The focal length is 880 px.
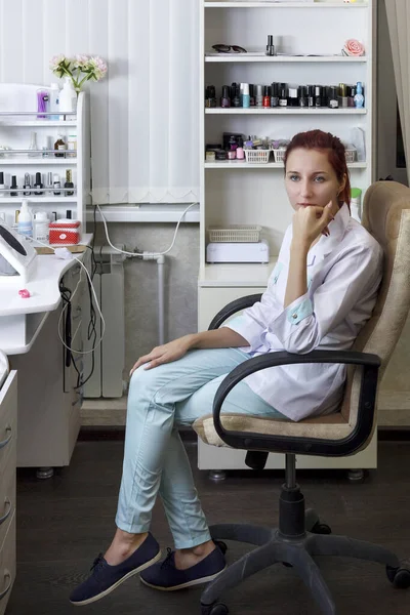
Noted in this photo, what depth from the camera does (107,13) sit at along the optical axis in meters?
3.31

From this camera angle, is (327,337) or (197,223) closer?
(327,337)

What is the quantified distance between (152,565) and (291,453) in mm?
490

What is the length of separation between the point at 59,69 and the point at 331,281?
5.51 ft

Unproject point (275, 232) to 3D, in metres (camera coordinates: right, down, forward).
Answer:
(0.27, -0.29, 3.41)

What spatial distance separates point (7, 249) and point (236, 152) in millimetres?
1129

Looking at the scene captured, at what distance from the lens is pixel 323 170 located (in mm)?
2088

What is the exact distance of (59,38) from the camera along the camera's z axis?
3328 millimetres

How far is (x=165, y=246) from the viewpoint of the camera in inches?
140

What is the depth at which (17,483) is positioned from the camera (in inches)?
118

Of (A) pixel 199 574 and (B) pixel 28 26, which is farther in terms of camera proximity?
(B) pixel 28 26

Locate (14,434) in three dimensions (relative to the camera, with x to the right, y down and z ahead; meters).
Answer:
(-0.46, 0.31, 2.16)

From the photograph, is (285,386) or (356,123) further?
(356,123)

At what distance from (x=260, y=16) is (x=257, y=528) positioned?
6.18ft

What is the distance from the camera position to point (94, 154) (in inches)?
134

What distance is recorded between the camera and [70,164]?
128 inches

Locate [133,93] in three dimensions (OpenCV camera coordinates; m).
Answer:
(-0.27, -0.82, 3.37)

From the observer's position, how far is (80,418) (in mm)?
3443

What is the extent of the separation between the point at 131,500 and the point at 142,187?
1617mm

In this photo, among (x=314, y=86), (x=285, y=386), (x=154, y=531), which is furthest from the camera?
(x=314, y=86)

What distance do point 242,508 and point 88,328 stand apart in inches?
39.9

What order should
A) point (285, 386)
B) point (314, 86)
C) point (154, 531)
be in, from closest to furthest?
1. point (285, 386)
2. point (154, 531)
3. point (314, 86)

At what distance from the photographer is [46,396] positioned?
290cm
